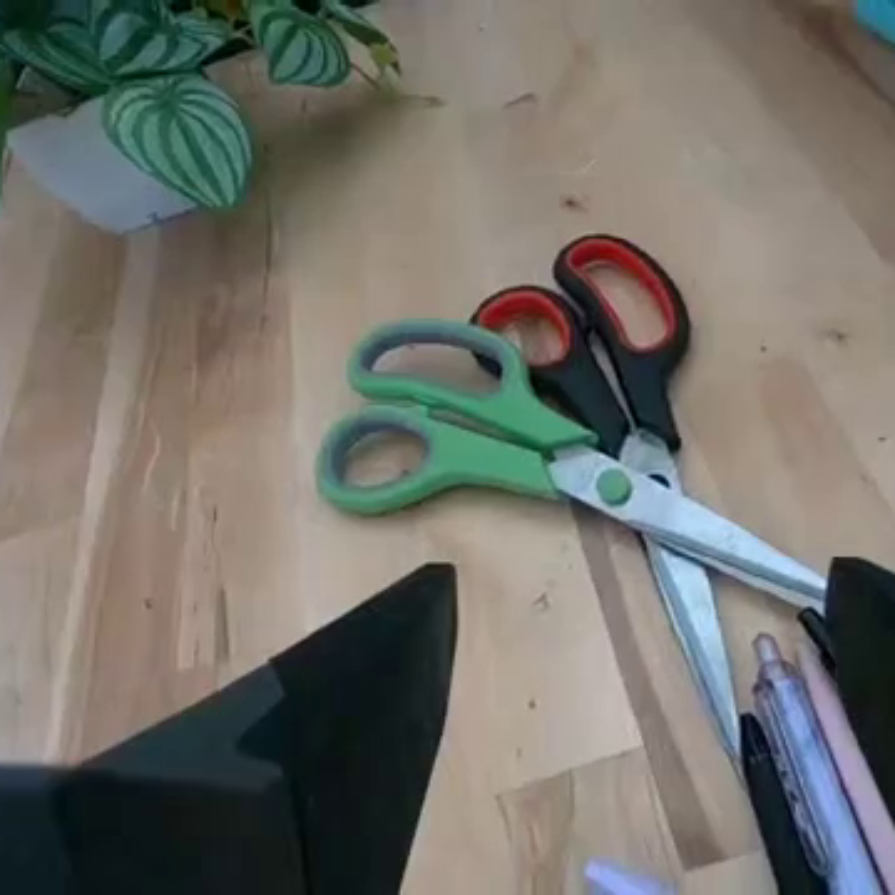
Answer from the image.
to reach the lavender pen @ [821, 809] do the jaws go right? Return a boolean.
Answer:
true
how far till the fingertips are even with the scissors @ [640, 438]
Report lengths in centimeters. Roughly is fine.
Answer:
15
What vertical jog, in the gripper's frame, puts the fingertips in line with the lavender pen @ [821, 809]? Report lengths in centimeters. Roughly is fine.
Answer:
down by 8
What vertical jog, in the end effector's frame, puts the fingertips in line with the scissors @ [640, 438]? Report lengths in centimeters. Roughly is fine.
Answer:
down by 3
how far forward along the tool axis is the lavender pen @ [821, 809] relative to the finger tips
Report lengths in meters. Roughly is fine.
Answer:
0.05
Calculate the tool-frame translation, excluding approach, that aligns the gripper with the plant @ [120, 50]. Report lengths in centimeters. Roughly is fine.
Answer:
left by 19; up by 10
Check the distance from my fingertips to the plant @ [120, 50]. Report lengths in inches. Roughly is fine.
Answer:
13
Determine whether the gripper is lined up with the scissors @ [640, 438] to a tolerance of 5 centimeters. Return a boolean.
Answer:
true
